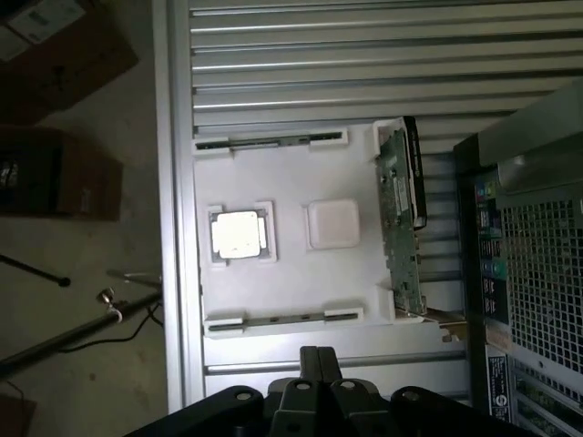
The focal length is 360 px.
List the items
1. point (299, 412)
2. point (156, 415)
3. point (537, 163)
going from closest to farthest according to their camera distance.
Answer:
point (299, 412)
point (537, 163)
point (156, 415)

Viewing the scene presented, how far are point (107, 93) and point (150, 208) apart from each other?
17.23 inches

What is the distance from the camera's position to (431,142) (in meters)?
0.360

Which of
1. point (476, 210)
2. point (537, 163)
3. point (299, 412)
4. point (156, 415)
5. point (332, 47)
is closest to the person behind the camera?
point (299, 412)

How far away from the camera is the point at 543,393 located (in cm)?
27.8

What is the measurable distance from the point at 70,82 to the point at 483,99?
1.244 meters

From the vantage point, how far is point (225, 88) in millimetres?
363

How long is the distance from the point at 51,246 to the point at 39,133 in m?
0.487

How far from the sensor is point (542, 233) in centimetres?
25.1

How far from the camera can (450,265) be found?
1.164 feet

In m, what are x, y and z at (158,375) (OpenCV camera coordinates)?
(-0.438, 0.505, 1.176)

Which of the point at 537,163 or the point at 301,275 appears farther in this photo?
the point at 301,275

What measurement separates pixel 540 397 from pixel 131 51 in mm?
1353

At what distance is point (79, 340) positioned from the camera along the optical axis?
41.8 centimetres

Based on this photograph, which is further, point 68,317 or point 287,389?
point 68,317

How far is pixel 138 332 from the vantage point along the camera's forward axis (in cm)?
118.3

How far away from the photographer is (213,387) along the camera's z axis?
0.351 m

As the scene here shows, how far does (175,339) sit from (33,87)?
1.136m

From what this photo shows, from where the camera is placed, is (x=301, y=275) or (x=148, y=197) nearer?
(x=301, y=275)

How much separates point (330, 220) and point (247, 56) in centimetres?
24.1

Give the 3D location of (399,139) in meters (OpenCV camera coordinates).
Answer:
(0.087, -0.066, 0.285)

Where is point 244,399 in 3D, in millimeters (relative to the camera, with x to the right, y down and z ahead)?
(-13, 49, 98)

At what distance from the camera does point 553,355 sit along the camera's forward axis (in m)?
0.250
